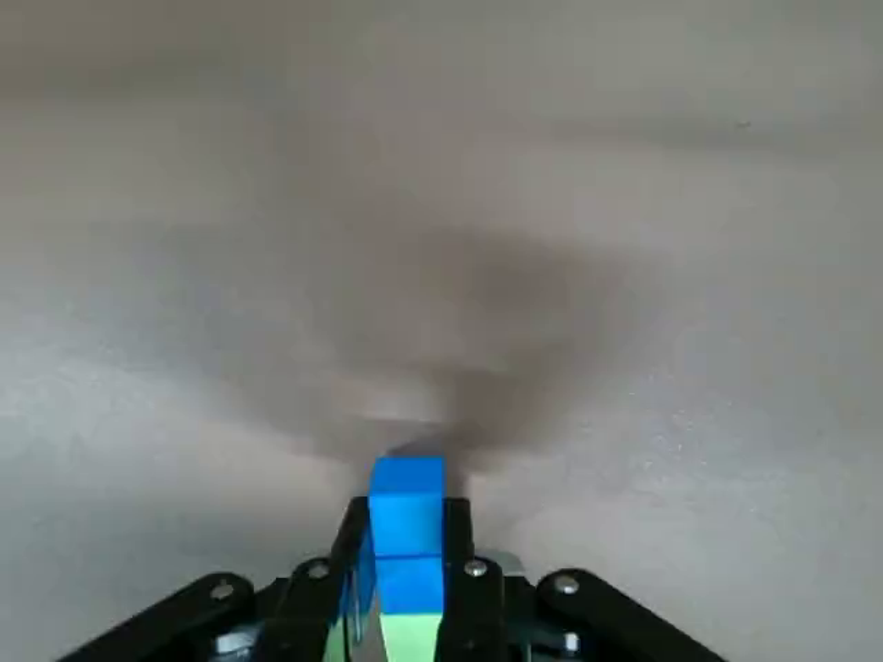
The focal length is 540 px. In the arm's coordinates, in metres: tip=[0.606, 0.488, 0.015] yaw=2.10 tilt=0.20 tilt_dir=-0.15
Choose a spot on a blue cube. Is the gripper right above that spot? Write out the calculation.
Blue cube: at (407, 517)
Spot straight below the gripper: (414, 520)
Gap right in the picture ≈ 0.002 m
Gap up in the picture ≈ 0.012 m
Picture right, in the arm's axes = (cos(yaw), sin(yaw)) = (cos(2.10), sin(2.10)) = (-0.505, 0.863)
Picture up, in the arm's axes = (-sin(yaw), cos(yaw)) = (-0.863, -0.505)
Move = gap right × picture right + gap up × picture up = 0.002 × (-0.505, 0.863) + 0.012 × (-0.863, -0.505) = (-0.011, -0.004) m
Target = tip + move = (0.606, 0.488) + (-0.011, -0.004) = (0.595, 0.484) m
Length of the move = √((-0.011)² + (-0.004)²) = 0.012 m
Lined up (within 0.02 m)? 0.012 < 0.02, so yes
